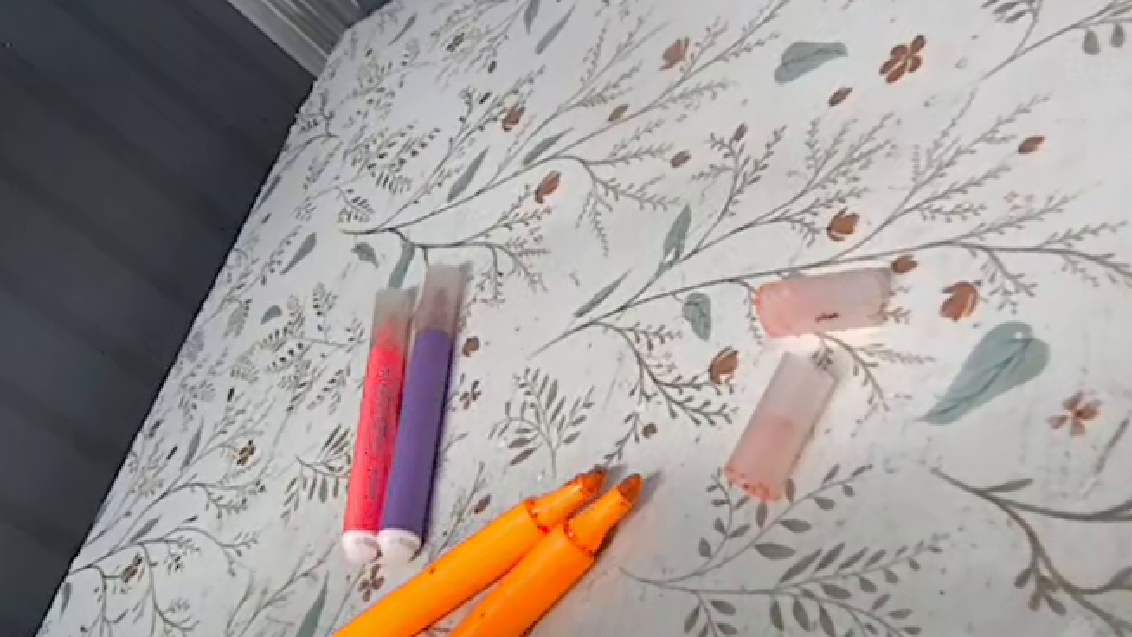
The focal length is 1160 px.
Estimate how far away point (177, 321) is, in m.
0.782
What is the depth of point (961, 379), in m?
0.289
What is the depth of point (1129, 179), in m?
0.285
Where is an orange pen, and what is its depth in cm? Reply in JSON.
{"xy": [558, 563], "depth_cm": 34.6}
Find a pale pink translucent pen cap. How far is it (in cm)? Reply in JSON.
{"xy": [800, 390], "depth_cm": 31.4}
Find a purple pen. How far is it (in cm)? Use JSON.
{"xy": [407, 504], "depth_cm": 42.2}
